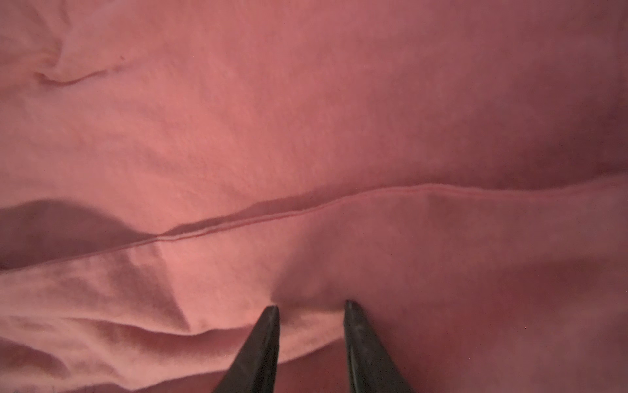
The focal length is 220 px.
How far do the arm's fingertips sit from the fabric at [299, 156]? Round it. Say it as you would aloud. Six centimetres.
